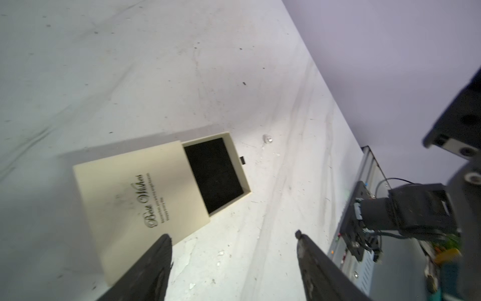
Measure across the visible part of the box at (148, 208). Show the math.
Physical size ~ 14.7 cm
Edges: (90, 226), (246, 180)
Size in pixels = sqrt((246 - 90)**2 + (226 - 180)**2) = 163 px
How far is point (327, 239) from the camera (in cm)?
30.8
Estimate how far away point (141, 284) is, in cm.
6.6
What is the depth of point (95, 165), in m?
0.124
